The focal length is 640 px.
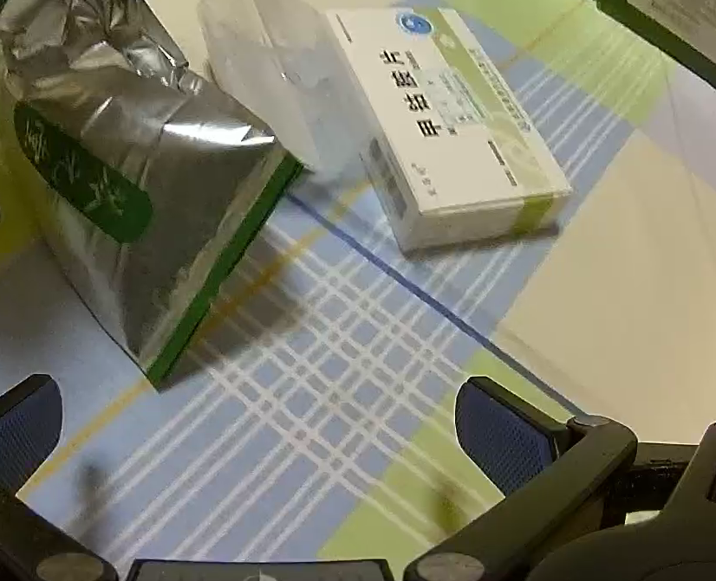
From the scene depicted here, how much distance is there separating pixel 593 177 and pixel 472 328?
0.113m

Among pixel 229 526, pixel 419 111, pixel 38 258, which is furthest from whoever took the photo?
pixel 419 111

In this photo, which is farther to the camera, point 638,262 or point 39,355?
point 638,262

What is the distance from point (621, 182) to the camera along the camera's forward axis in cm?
29.7

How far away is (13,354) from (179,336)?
0.194ft

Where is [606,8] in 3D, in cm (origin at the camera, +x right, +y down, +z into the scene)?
(17.3, -18.1, 38.0)

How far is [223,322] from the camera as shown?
0.213 metres

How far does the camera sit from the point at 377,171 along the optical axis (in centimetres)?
24.9

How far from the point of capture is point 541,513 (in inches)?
2.86

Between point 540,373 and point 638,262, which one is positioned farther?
point 638,262

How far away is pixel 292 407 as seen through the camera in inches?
8.04

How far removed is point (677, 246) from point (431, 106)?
0.140 m

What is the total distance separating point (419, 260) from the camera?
246 mm

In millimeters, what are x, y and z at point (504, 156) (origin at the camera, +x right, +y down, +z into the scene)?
(59, -51, 247)

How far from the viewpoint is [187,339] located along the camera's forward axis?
18.8 centimetres

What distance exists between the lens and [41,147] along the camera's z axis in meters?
0.186

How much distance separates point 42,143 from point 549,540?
0.607 ft

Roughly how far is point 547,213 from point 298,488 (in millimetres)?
145

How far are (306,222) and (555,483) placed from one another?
0.177 metres

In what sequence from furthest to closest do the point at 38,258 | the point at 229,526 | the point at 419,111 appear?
the point at 419,111 → the point at 38,258 → the point at 229,526

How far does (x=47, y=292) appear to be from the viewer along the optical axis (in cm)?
20.1

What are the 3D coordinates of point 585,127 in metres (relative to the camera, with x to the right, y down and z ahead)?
(0.119, -0.080, 0.312)
